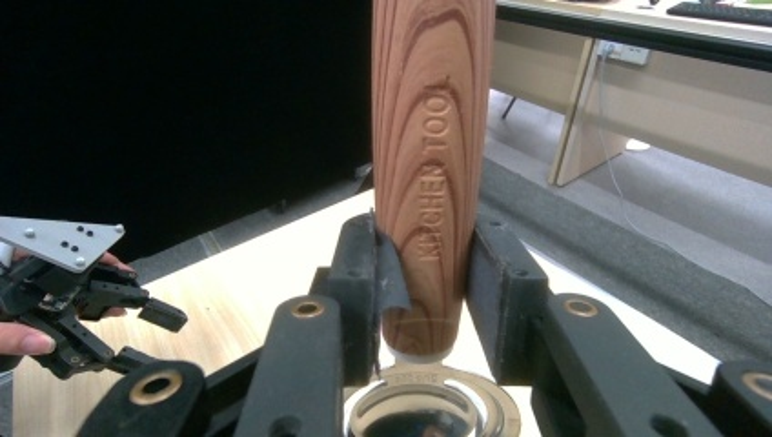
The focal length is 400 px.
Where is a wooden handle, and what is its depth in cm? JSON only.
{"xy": [432, 33], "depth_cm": 7.4}
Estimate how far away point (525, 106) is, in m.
2.56
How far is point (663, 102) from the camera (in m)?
1.40
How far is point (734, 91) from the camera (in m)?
1.24
